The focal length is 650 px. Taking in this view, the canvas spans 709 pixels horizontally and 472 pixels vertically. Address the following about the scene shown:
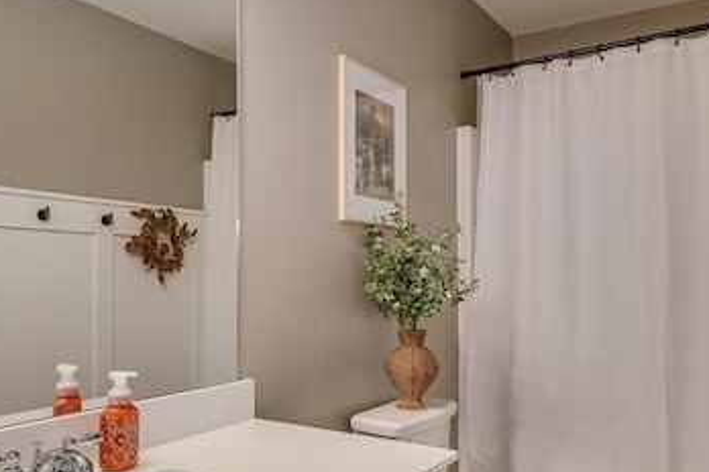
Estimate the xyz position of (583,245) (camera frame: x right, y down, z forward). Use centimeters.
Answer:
(87, 4, 248)

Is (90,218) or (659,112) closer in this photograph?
(90,218)

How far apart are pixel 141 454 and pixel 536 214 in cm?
180

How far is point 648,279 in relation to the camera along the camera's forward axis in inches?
93.1

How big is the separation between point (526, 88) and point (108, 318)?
1.95 metres

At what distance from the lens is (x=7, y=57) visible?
3.69 ft

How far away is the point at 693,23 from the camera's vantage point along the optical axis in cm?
291

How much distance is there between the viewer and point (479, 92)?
2795 millimetres

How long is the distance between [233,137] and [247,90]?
134mm

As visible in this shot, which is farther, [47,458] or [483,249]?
[483,249]

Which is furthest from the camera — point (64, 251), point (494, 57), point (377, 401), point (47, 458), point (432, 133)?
point (494, 57)

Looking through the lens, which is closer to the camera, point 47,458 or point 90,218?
point 47,458

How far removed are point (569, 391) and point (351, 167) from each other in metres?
1.26

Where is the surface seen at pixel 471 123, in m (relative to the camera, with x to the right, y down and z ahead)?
(0.52, -0.50, 2.90)

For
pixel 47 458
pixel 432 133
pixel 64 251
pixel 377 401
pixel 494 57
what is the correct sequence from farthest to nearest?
pixel 494 57
pixel 432 133
pixel 377 401
pixel 64 251
pixel 47 458

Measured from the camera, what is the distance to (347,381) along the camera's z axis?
78.4 inches

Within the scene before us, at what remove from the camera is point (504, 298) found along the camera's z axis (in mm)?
2633

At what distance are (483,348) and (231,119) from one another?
1.55 m

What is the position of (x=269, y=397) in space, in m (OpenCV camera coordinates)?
(-0.22, 0.42, 1.68)

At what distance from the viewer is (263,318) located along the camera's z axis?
167 centimetres

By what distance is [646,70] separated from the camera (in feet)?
7.95

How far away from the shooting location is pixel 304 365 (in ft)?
5.95

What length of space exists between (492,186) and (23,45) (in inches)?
75.3
